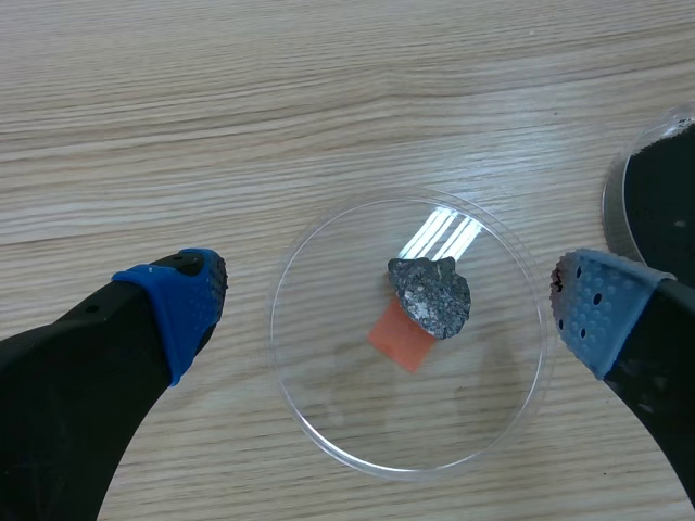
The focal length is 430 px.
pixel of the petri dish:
(316, 413)
